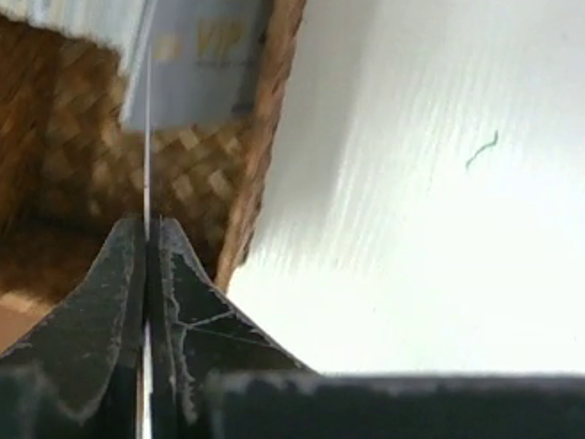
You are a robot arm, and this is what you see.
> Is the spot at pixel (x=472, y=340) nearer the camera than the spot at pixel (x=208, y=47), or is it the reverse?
Of the spot at pixel (x=472, y=340) and the spot at pixel (x=208, y=47), the lower depth value goes to the spot at pixel (x=208, y=47).
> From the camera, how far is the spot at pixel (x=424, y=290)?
In camera coordinates, the spot at pixel (x=424, y=290) has a depth of 325 mm.
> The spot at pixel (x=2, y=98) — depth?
The camera is separated from the spot at pixel (x=2, y=98) by 259 mm.
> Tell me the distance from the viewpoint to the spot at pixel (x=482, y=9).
From the lens, the spot at pixel (x=482, y=9) is about 291 mm away.
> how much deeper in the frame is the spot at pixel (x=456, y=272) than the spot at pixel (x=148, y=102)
Subtracting the depth of the spot at pixel (x=148, y=102) from that of the spot at pixel (x=456, y=272) gives 96 mm.
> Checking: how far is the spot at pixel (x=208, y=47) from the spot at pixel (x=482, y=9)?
Between the spot at pixel (x=208, y=47) and the spot at pixel (x=482, y=9), the distance is 109 mm.
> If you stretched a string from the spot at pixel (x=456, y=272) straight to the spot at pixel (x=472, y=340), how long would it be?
The distance separating the spot at pixel (x=456, y=272) and the spot at pixel (x=472, y=340) is roughly 29 mm.
